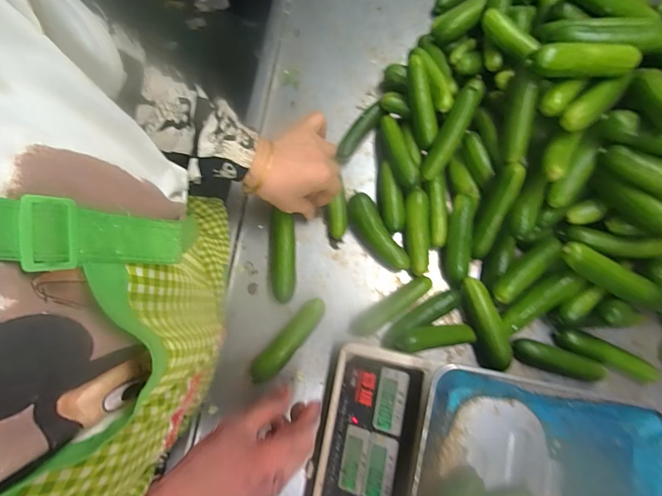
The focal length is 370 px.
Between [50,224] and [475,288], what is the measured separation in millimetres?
430

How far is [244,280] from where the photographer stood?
19.41 inches

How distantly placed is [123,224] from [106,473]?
138 millimetres

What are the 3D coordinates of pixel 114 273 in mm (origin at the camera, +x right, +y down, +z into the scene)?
(-109, 13, 183)

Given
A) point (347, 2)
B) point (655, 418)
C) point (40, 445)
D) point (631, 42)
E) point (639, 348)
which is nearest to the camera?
point (40, 445)

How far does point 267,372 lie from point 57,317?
0.315 metres

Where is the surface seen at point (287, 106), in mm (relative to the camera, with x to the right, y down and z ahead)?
(-66, -216, 557)

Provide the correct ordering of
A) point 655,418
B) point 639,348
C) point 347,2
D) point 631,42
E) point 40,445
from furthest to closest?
point 347,2, point 639,348, point 631,42, point 655,418, point 40,445

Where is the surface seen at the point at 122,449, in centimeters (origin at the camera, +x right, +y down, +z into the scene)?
(-11.9, 11.5, 20.8)

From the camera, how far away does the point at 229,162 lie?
14.54 inches

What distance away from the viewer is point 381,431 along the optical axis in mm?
402

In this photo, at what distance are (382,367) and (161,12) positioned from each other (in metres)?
1.751

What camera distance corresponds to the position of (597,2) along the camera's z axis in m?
0.427

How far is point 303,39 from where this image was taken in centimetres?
57.1

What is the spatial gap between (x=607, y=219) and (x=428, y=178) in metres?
0.212

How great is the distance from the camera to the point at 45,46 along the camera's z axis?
0.533 ft

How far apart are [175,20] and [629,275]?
1.782m

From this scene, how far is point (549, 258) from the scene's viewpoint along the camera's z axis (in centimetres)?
44.8

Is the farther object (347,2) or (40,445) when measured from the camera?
(347,2)

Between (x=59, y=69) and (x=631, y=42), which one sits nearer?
(x=59, y=69)

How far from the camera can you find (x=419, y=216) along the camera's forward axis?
1.573 feet

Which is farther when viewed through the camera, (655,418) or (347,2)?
(347,2)

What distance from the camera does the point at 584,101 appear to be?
0.399 meters
